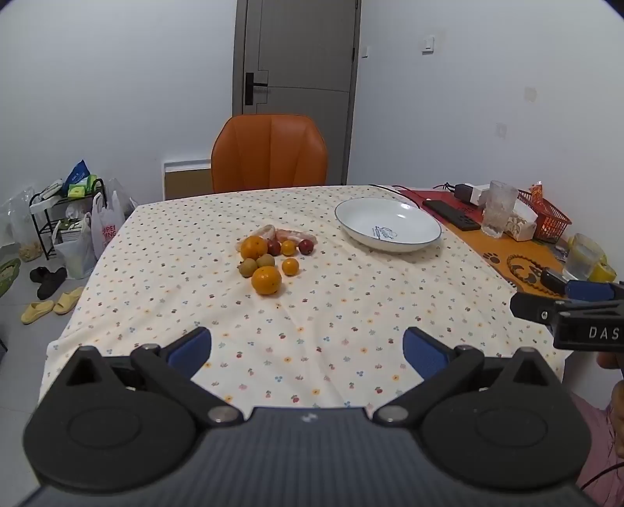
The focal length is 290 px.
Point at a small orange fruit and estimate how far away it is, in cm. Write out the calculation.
Location: (265, 279)
Edge pixels: (251, 282), (281, 278)
Size in pixels = sqrt((281 - 251)^2 + (282 - 278)^2) = 30 px
Real size: about 4.0 cm
Distance = focal length * real size / size in pixels = 290 * 4.0 / 30 = 38.7 cm
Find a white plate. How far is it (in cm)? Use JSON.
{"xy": [384, 224], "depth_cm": 58.2}
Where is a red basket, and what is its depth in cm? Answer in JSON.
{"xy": [553, 222], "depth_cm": 58.0}
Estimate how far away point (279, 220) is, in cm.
58.4
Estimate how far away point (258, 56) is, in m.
1.593
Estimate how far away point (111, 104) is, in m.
1.437
